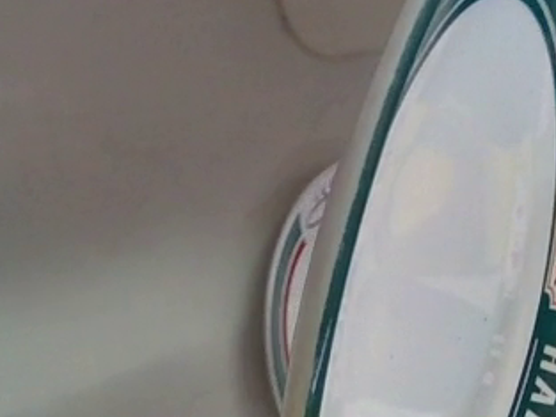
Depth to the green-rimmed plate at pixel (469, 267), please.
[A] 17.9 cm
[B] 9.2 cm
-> A
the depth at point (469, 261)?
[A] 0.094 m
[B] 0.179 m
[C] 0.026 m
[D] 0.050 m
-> B
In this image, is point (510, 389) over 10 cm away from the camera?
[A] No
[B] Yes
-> B
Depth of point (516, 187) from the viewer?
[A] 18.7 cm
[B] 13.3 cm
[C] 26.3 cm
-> A
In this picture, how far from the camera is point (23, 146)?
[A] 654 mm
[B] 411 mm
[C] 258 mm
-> C
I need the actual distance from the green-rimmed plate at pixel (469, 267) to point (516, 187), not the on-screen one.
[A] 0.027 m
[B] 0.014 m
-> A
